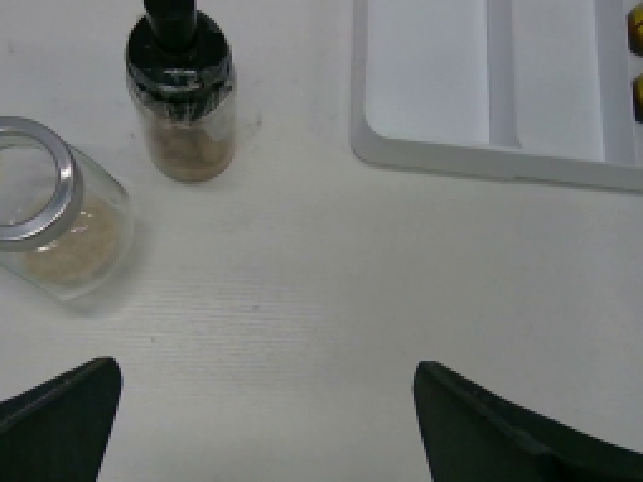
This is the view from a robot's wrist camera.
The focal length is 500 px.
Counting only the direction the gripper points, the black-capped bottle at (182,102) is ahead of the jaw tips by 7.0 inches.
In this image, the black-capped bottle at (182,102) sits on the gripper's left.
